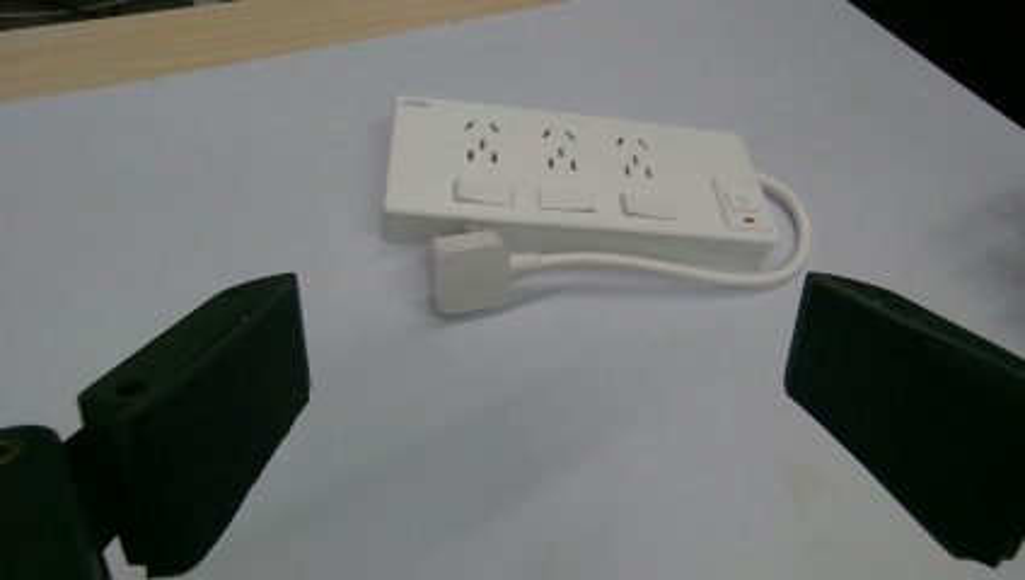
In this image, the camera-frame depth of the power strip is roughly 11 in.
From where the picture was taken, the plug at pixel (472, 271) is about 9 in away.
